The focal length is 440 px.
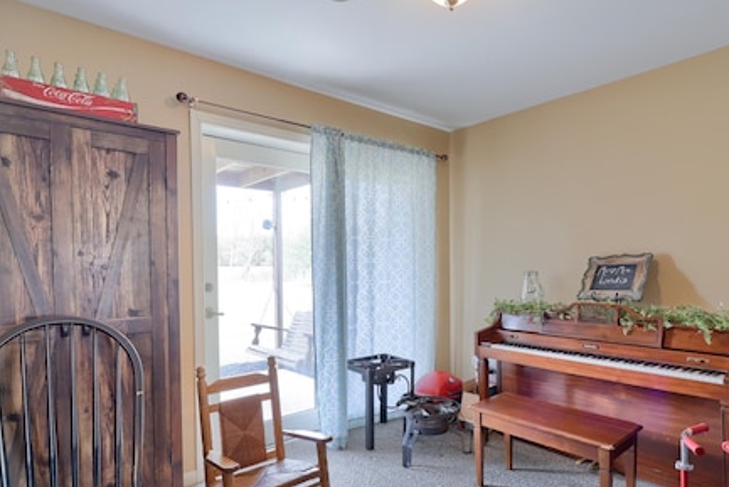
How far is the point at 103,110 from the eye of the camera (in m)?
2.24

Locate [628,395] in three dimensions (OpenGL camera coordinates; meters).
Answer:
(1.61, -0.92, -2.52)

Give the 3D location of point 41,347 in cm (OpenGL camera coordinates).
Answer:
(-128, -43, -181)

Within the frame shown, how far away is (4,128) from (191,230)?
991mm

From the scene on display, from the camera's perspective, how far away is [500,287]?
3.56 meters

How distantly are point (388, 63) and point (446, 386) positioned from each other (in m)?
2.26

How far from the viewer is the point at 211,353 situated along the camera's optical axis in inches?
110

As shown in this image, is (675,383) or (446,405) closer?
(675,383)

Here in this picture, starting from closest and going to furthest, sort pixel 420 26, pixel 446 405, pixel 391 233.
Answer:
pixel 420 26, pixel 446 405, pixel 391 233

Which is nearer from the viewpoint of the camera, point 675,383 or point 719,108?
point 675,383

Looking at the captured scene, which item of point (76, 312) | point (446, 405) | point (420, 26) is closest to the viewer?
point (76, 312)

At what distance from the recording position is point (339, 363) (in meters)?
3.07

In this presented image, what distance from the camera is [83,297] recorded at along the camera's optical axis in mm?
1923

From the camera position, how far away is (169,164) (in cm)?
217

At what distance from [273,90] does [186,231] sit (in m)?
1.10

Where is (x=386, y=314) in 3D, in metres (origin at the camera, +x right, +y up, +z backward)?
(0.19, -0.58, -3.50)

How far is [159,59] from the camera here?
260cm

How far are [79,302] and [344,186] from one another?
1.79 meters

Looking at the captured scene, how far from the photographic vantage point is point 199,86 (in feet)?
8.96

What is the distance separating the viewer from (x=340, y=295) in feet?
10.3

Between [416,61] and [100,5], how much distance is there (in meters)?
1.65

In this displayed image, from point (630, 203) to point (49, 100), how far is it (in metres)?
3.26
